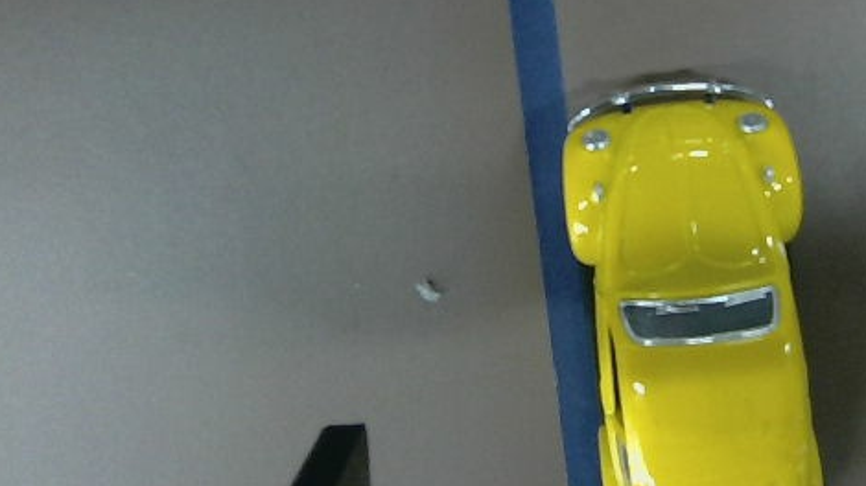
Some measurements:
How far past the fingertips, in the pointing direction, is the yellow beetle car at pixel <682, 168>?
1.0 cm
Which way should the end effector shift to line up with the yellow beetle car at pixel <682, 168>, left or right?
right
Should the gripper go up or down in the onboard camera view so it's aimed squarely at the yellow beetle car at pixel <682, 168>?
up
